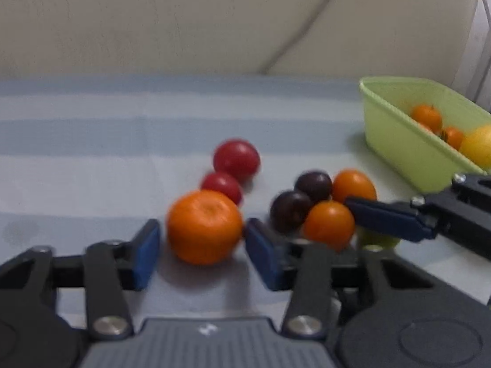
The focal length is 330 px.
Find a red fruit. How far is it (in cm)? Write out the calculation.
Pixel: (222, 182)
Edges: (204, 177), (241, 193)
Size in pixels = sqrt((241 - 204)^2 + (193 - 177)^2) = 40 px
Real size: about 2.4 cm
Distance from the camera = focal length * real size / size in pixels = 330 * 2.4 / 40 = 19.8 cm
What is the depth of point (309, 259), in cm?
9.1
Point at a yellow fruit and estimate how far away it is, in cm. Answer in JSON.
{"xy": [487, 144], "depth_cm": 20.9}
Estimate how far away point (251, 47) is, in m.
0.409
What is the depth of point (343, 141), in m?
0.287
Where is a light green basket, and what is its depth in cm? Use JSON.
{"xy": [414, 150], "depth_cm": 22.1}
